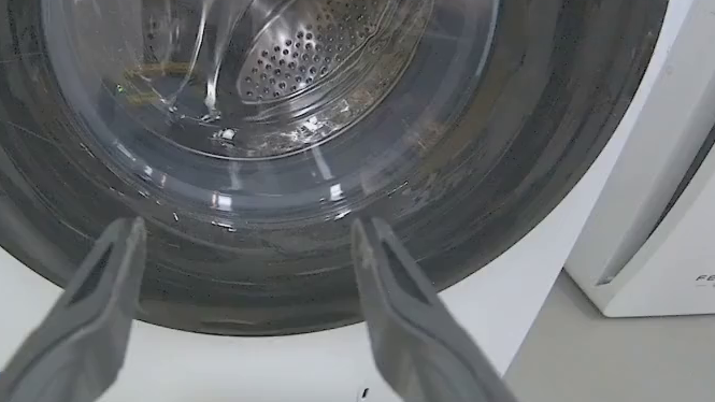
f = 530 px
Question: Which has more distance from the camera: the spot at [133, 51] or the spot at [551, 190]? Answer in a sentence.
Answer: It would be the spot at [551, 190].

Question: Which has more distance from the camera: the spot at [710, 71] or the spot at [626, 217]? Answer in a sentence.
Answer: It would be the spot at [626, 217].

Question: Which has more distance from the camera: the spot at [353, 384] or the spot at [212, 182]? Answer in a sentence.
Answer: It would be the spot at [353, 384].

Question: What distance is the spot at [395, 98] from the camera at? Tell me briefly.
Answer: Around 447 mm.

